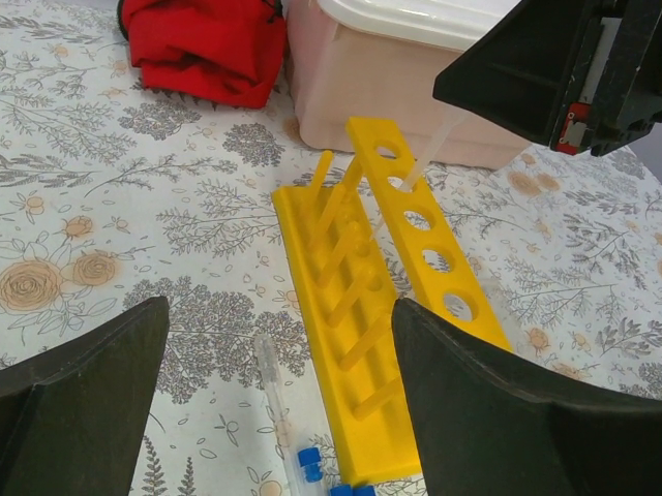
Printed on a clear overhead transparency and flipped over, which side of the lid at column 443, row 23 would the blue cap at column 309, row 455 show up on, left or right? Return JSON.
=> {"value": "right"}
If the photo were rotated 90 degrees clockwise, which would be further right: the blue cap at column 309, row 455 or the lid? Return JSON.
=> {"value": "the lid"}
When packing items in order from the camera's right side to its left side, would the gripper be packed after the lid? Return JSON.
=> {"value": "yes"}
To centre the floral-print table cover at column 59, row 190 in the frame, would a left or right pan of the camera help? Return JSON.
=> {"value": "left"}
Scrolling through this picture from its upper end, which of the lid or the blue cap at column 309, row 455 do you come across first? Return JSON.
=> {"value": "the lid"}
